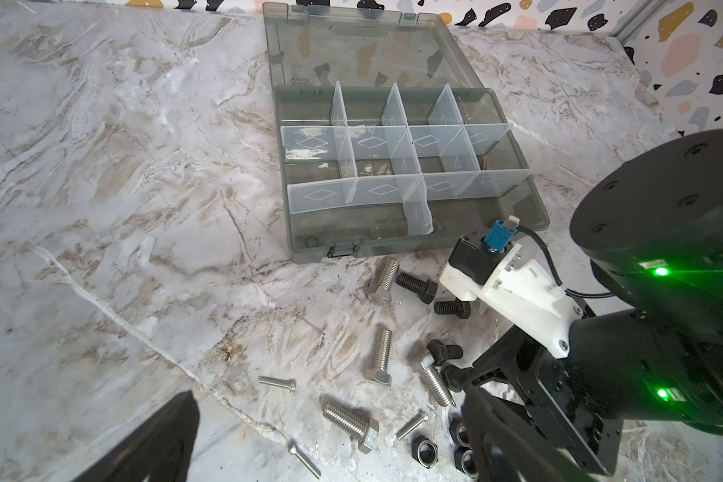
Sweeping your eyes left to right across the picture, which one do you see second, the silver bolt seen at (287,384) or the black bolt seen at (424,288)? the black bolt
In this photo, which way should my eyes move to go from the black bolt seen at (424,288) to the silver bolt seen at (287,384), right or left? left
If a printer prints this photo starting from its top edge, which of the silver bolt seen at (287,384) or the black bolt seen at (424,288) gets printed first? the black bolt
